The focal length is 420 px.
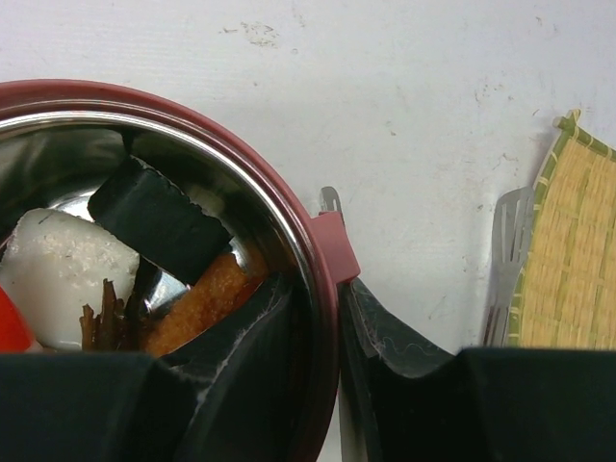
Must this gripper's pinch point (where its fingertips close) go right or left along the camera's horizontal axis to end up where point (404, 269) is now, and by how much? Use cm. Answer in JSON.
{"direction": "right", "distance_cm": 6.7}

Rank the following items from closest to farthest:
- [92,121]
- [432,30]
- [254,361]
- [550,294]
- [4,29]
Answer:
[254,361] < [92,121] < [4,29] < [550,294] < [432,30]

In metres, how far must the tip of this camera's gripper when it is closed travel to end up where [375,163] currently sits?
0.17

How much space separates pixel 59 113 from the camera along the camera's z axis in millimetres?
118

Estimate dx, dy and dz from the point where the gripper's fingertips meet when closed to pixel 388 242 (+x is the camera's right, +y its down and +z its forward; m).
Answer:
(0.055, -0.010, 0.146)

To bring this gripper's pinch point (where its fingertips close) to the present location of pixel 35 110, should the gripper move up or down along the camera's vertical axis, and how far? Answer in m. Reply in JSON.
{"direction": "up", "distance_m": 0.051}

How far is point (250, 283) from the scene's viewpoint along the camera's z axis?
0.14 metres

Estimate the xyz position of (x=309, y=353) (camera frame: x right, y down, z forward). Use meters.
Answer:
(0.001, 0.035, 0.120)

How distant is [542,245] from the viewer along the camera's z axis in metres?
0.31

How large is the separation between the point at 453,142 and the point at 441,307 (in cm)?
12.4

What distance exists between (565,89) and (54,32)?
15.21 inches

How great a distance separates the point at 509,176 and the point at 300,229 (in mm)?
256

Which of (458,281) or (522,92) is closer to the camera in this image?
(458,281)

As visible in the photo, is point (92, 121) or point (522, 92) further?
point (522, 92)

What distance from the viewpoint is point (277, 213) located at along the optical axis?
0.12 metres

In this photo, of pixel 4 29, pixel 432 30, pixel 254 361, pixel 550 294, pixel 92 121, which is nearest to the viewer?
pixel 254 361

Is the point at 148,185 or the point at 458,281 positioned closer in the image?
the point at 148,185

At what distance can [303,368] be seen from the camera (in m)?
0.12

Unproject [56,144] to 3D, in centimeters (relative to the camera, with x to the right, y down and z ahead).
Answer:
(-7.5, -2.6, 12.7)

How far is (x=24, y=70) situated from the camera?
0.27 metres

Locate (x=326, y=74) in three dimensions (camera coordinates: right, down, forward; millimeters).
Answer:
(14, -114, 304)

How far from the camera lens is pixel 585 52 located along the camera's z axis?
348mm

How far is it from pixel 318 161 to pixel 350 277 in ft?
0.60

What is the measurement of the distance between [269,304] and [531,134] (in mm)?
304

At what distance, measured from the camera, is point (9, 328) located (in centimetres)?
12.1

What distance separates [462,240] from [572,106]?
0.16 meters

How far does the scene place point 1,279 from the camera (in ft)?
0.43
